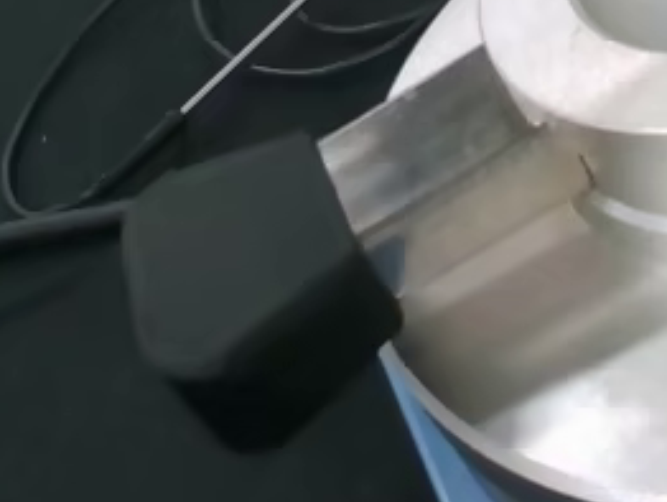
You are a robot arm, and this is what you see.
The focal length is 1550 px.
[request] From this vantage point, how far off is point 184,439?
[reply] 36.5 centimetres
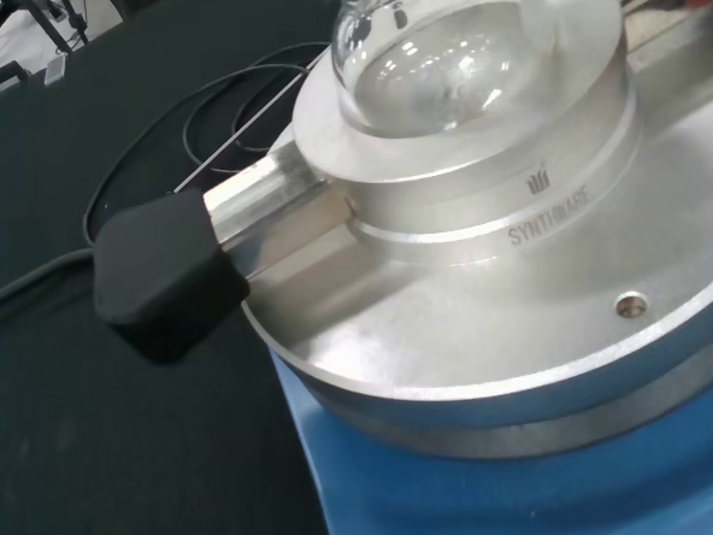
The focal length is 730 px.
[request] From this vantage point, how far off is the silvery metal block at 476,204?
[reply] 15.0 centimetres
